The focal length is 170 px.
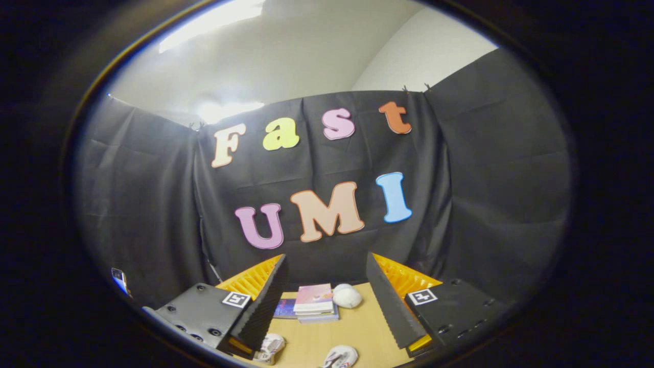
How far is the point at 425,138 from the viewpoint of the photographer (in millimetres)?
953

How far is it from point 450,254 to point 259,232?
1.283 metres

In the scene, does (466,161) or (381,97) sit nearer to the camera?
(466,161)

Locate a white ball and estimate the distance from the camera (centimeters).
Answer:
(348, 296), 56.8 centimeters

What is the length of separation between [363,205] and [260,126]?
0.896 meters

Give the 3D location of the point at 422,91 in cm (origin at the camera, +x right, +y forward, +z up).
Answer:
(76.1, 99.7, 93.7)

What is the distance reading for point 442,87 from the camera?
75.3cm

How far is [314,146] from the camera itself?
975mm

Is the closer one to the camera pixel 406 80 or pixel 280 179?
pixel 280 179

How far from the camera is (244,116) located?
1011 millimetres

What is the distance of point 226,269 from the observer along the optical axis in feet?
2.867

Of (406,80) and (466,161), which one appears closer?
(466,161)

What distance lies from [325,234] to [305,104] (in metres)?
0.987

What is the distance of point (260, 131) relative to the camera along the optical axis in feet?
3.266

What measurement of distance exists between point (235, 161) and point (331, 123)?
0.692m

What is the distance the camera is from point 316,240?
92.7cm

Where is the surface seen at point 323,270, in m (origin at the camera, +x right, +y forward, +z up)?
(-0.043, 0.911, -0.553)

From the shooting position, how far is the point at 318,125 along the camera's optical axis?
38.92 inches
